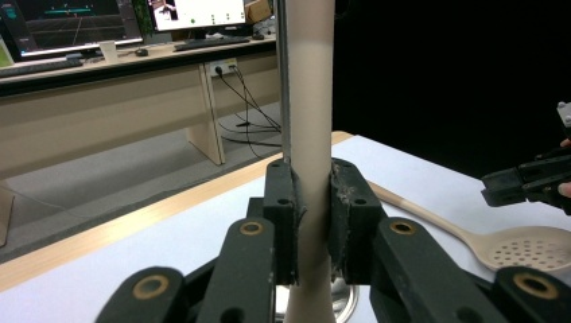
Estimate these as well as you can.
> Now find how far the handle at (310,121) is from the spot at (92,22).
About 77 inches
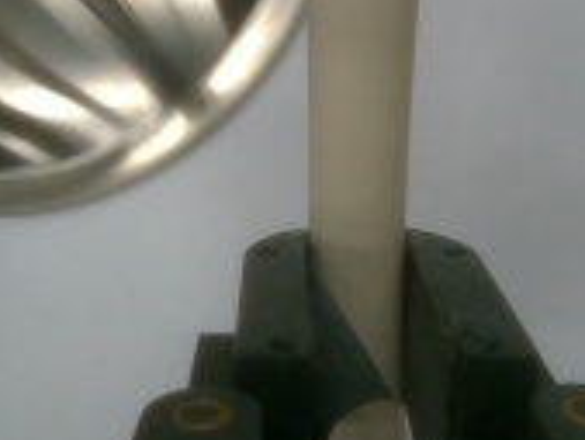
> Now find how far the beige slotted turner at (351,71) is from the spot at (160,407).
About 2 inches
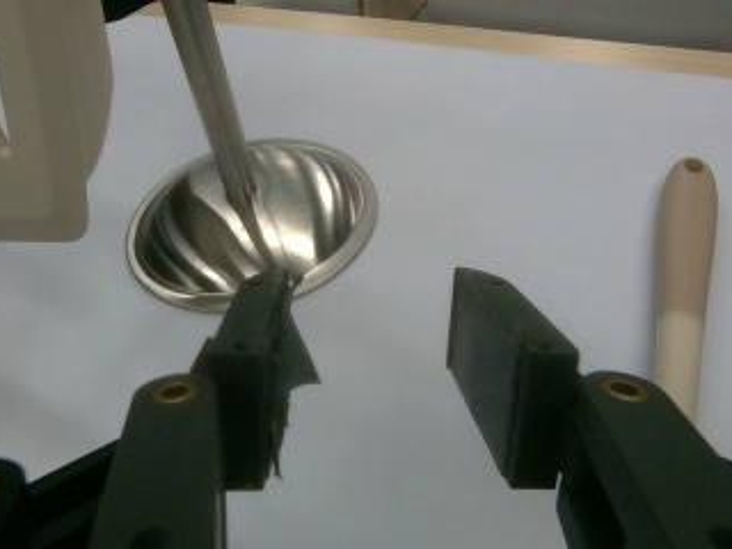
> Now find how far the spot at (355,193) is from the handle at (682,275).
About 6 inches
